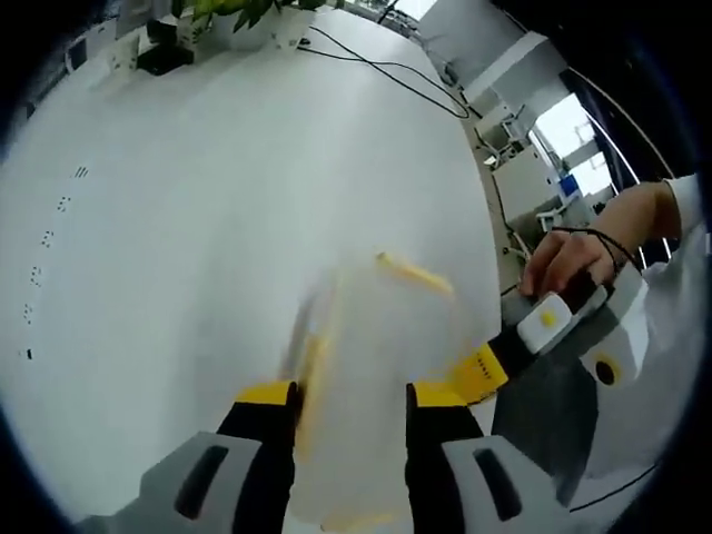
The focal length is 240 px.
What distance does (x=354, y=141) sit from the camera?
274 mm

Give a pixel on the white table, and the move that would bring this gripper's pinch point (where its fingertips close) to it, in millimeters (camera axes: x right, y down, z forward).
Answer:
[200, 223], offset (-127, -95, 43)

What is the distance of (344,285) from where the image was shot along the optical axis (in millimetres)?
211

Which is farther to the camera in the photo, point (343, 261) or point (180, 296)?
point (343, 261)

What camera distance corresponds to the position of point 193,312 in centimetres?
14.8

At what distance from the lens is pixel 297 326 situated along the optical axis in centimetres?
18.2

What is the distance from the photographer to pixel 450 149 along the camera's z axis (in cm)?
39.4

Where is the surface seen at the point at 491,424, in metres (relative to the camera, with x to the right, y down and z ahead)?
(0.204, 0.218, 0.248)

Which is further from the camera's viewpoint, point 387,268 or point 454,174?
point 454,174

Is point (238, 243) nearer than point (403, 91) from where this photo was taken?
Yes

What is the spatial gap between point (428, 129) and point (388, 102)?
96 millimetres

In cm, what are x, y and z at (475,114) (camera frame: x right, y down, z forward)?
(236.7, -308.7, 323.7)

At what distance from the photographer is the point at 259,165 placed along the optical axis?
206 millimetres

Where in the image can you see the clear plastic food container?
[373, 378]

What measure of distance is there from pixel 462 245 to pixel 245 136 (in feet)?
1.031

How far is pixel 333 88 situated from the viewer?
300 mm

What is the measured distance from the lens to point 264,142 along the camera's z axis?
8.50 inches

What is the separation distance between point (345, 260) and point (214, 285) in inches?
4.66

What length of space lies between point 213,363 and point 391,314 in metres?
0.164
